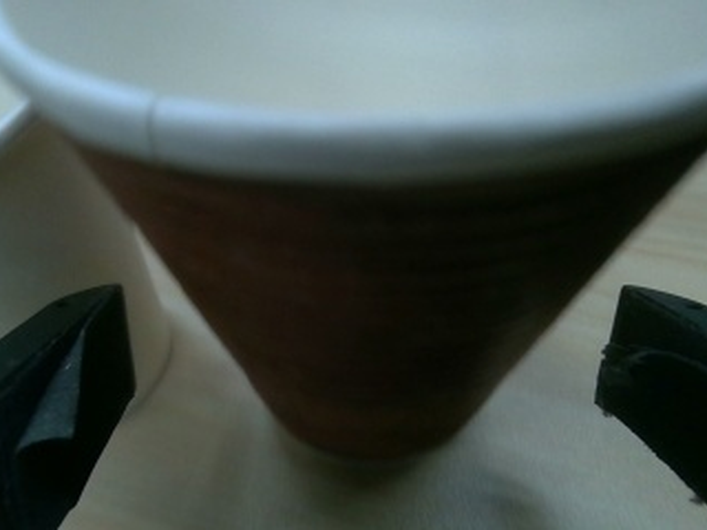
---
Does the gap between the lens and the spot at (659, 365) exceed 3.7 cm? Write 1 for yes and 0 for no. 1
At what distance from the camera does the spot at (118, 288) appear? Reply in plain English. From the viewpoint of this photo, the spot at (118, 288) is 8.3 cm away.
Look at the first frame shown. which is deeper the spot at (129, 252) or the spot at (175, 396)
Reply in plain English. Depth comparison of the spot at (129, 252) and the spot at (175, 396): the farther is the spot at (175, 396).
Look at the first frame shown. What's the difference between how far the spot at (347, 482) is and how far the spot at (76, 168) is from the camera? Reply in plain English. Behind the spot at (76, 168), at a greater camera distance, sits the spot at (347, 482), by 4.0 cm.
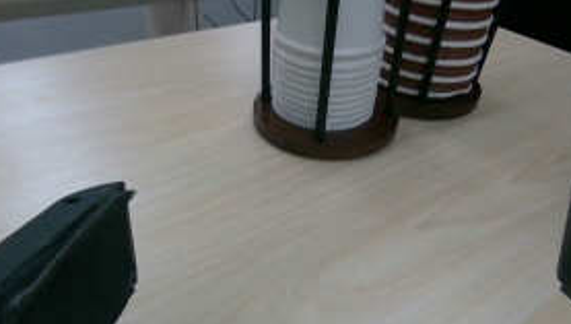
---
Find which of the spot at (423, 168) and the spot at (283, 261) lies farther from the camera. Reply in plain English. Of the pair the spot at (423, 168) and the spot at (283, 261), the one farther out is the spot at (423, 168).
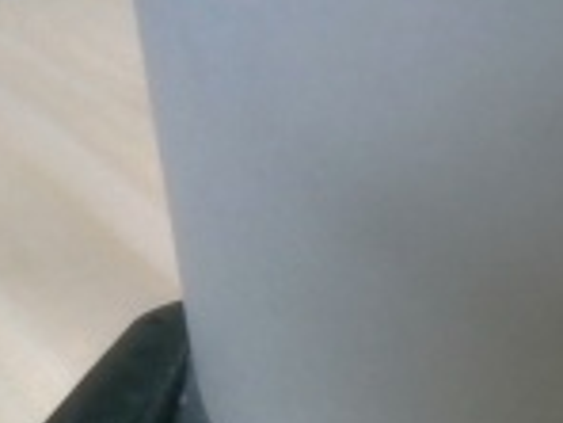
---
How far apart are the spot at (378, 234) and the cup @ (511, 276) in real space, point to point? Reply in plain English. Measured in 3D, the distance from the spot at (378, 234) to the cup @ (511, 276) is 0.8 cm.
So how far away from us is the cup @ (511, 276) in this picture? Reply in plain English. In camera coordinates, the cup @ (511, 276) has a depth of 4.3 cm.
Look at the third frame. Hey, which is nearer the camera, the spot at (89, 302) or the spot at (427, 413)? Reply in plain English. Of the spot at (89, 302) and the spot at (427, 413), the shallower in depth is the spot at (427, 413).
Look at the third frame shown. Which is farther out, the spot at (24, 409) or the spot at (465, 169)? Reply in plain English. Between the spot at (465, 169) and the spot at (24, 409), the one that lies farther from the camera is the spot at (24, 409).
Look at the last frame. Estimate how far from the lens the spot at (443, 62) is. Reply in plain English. From the lens, the spot at (443, 62) is about 4.0 cm away.
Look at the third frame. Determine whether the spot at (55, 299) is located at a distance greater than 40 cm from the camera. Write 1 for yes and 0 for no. 0
